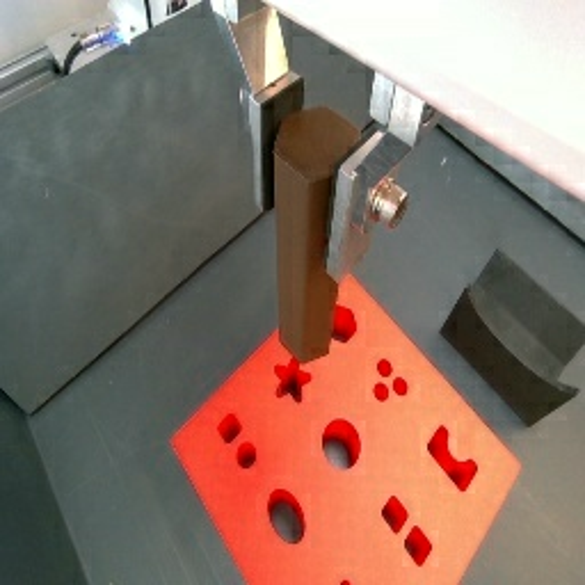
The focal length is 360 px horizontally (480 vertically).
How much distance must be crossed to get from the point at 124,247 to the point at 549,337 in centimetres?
49.7

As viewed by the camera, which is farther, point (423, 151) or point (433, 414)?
point (423, 151)

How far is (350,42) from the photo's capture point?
83mm

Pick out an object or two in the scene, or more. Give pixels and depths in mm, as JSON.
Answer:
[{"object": "red block", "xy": [407, 439], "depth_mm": 332}]

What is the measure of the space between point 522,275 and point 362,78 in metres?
0.31

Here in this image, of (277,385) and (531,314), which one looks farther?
(531,314)

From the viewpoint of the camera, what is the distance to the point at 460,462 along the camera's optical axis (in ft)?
1.07

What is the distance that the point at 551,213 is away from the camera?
0.50m

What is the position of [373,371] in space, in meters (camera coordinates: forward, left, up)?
(0.359, -0.088, -0.057)

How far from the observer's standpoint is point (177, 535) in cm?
34.3

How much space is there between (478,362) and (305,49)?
37.6 centimetres

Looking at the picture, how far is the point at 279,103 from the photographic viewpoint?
0.13m

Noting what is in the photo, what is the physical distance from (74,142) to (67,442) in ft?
0.77

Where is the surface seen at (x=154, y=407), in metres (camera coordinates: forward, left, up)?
(0.393, 0.145, -0.093)

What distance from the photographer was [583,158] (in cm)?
6.1

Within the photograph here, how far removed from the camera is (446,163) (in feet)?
1.80

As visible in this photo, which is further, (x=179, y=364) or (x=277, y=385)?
(x=179, y=364)

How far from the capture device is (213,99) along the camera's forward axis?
433mm
